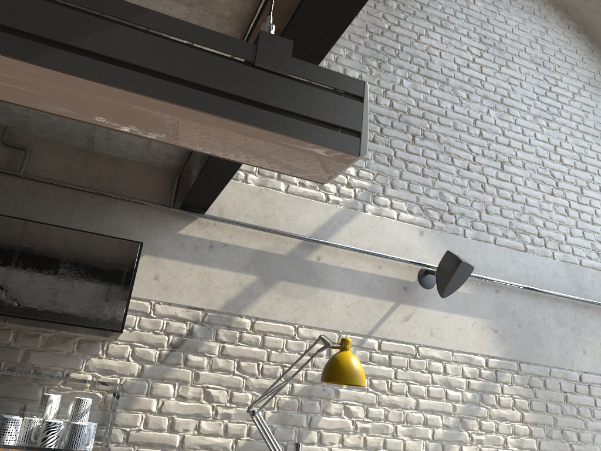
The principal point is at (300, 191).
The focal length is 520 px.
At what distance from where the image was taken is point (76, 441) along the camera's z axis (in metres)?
2.20

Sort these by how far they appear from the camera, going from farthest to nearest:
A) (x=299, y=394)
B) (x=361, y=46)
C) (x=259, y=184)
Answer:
(x=361, y=46)
(x=259, y=184)
(x=299, y=394)

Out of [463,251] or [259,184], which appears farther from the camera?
[463,251]

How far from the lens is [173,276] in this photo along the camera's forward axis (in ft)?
9.31

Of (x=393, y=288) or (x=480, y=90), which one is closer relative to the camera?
(x=393, y=288)

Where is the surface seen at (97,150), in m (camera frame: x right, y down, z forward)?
(-1.12, -0.23, 2.87)

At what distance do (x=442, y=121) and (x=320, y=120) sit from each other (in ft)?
11.3

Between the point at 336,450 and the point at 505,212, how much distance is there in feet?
6.91

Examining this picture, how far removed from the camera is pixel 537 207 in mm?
4039

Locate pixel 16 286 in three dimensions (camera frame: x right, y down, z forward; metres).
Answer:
(-1.20, 0.40, 2.21)

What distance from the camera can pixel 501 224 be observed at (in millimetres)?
3840

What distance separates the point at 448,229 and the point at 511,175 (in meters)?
0.82

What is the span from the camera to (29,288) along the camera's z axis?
7.28ft

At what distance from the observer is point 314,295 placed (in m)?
3.11

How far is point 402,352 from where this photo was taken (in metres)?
3.21

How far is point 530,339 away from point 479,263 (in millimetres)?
622

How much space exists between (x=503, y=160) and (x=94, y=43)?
3.90m

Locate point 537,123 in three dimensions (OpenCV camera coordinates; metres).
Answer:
(1.98, -0.57, 4.34)

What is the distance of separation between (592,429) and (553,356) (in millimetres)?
540

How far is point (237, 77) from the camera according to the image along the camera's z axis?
0.66 m

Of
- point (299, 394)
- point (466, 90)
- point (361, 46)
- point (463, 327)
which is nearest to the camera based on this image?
point (299, 394)

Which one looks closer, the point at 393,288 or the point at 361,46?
the point at 393,288

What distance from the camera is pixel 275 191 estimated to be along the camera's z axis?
3228 millimetres
